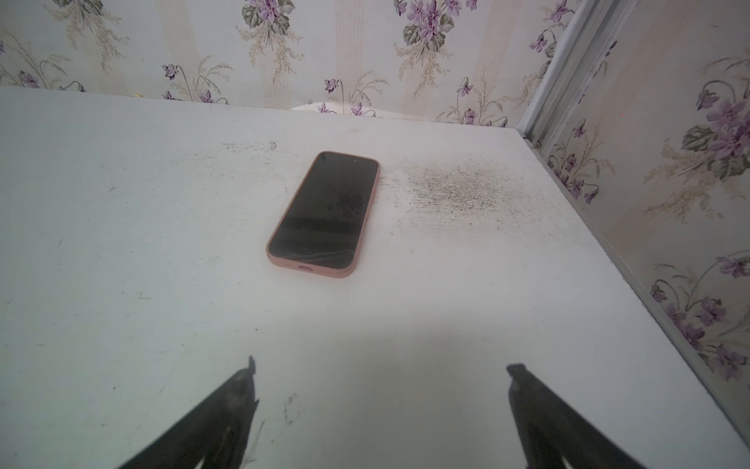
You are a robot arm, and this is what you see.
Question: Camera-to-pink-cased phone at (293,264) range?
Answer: 21 centimeters

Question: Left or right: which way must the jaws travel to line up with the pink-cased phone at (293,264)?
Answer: Left

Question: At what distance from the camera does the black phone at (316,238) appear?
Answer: 23 centimeters

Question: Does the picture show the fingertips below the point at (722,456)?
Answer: No

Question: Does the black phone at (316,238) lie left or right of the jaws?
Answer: Left

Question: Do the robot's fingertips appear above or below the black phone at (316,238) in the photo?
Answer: Below

